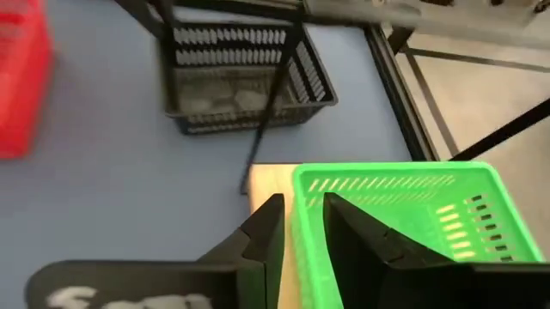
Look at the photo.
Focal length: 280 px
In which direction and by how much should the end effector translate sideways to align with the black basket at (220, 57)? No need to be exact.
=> Left 7 cm
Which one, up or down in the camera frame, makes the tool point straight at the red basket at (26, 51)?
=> Up
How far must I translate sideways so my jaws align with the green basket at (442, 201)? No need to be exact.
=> Right 12 cm
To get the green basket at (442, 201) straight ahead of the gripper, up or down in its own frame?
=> Down
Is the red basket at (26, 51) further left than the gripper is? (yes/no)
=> Yes
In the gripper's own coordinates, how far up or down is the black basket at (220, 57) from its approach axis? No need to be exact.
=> Up 5 cm
